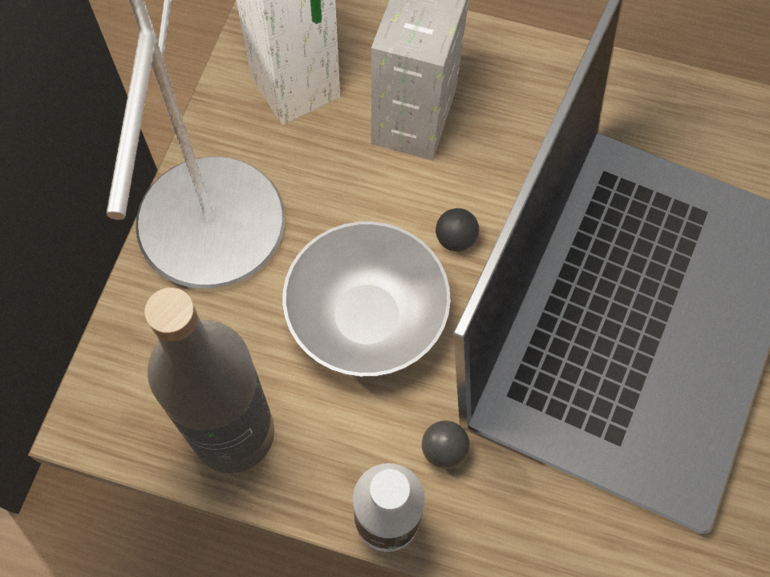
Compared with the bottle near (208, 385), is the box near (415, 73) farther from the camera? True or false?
true

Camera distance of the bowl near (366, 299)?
922 mm

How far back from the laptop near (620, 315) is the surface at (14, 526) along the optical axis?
611 mm

